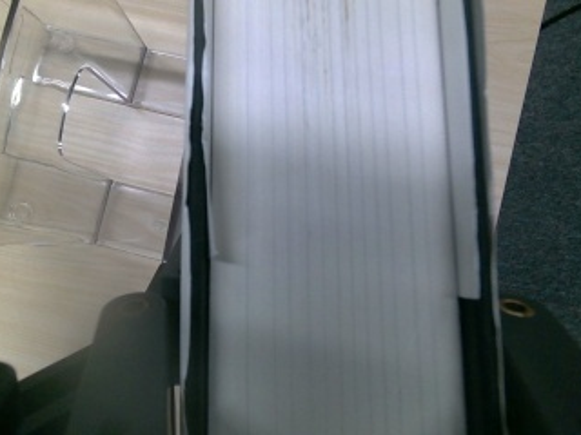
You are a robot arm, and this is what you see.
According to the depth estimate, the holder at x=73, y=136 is eleven inches from the camera.
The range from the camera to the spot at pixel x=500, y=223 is thirty-eight inches.
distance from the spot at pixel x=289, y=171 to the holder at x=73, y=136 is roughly ten inches
